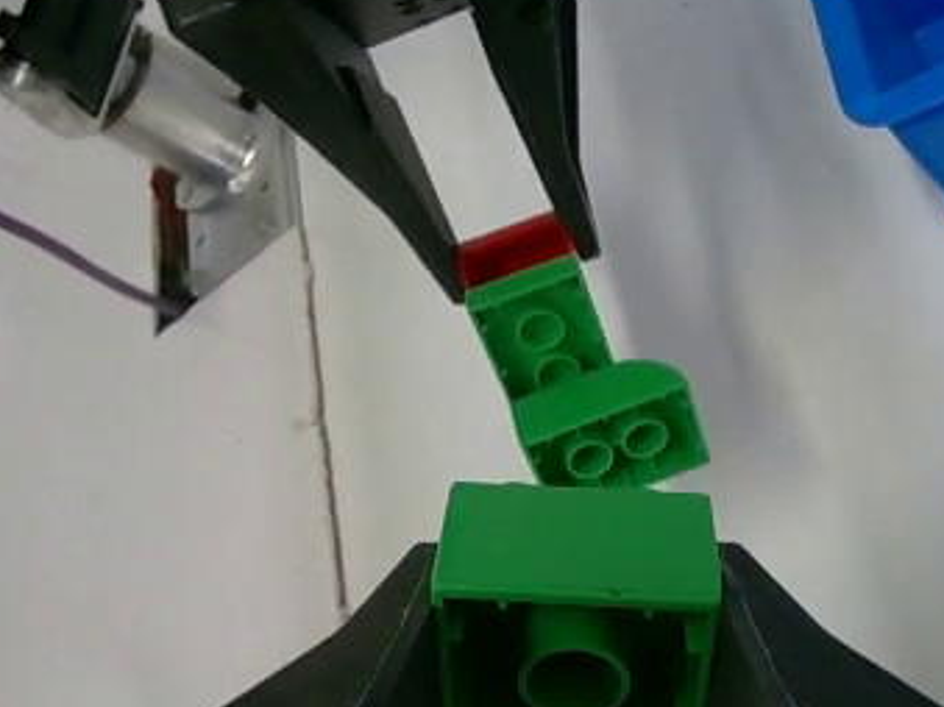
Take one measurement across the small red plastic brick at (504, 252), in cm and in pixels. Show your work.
Physical size: about 3.1 cm
Endpoints: (461, 267), (566, 231)
Size in the image = sqrt((566 - 461)^2 + (267 - 231)^2) = 111 px
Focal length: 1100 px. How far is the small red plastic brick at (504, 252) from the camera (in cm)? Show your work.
Distance from the camera = focal length * physical size / size in the image = 1100 * 3.1 / 111 = 30.7 cm
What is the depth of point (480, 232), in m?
0.515
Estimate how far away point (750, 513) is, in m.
0.385
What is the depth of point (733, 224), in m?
0.426
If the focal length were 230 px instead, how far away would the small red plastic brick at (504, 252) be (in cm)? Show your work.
Distance from the camera = focal length * physical size / size in the image = 230 * 3.1 / 111 = 6.4 cm
